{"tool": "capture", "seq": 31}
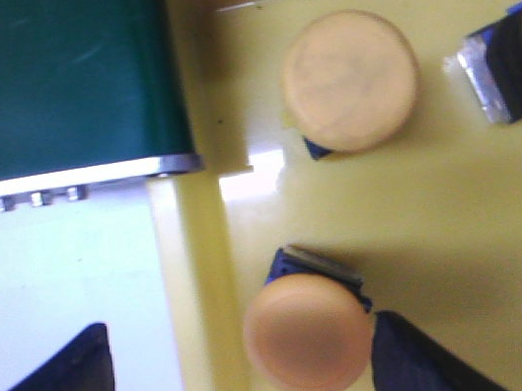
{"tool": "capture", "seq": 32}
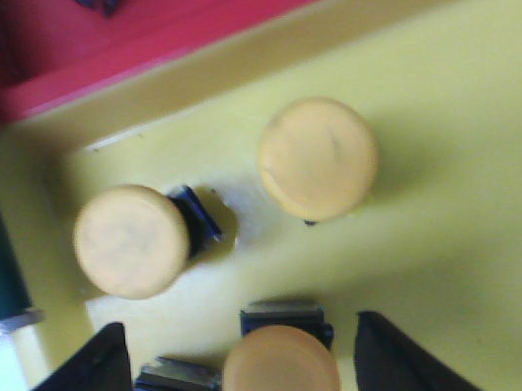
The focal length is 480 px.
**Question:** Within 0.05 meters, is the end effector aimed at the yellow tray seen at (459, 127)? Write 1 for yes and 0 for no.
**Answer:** 0

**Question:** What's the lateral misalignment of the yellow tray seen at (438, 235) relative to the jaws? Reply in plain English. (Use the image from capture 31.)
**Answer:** Something like 0.082 meters right.

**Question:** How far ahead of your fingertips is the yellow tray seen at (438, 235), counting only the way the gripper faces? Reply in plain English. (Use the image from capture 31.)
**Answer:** Approx. 0.096 meters.

